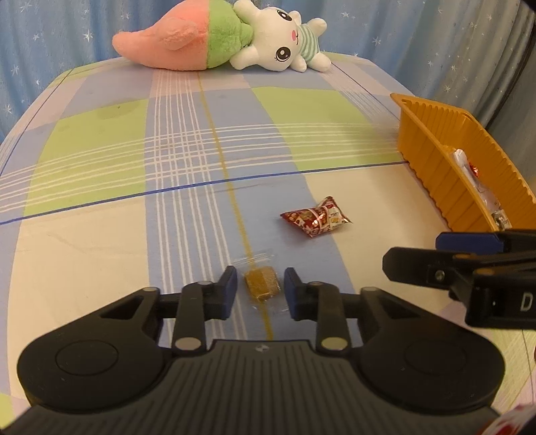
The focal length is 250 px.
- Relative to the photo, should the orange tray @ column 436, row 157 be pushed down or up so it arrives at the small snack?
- down
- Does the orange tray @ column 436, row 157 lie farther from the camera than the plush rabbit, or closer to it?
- closer
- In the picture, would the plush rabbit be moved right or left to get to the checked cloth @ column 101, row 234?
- left
